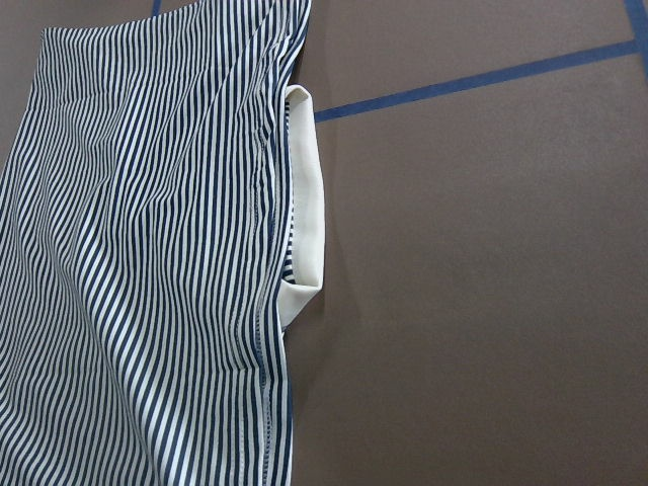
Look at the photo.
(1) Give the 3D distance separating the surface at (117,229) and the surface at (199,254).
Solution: 8.8 cm
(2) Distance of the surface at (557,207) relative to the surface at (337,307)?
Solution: 14.0 cm
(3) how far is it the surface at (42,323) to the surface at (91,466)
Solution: 12.7 cm
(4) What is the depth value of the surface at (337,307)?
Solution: 29.2 cm
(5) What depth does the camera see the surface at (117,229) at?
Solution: 37.3 cm
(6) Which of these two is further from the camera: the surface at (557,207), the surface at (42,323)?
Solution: the surface at (42,323)
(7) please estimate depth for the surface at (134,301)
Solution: 34.8 cm
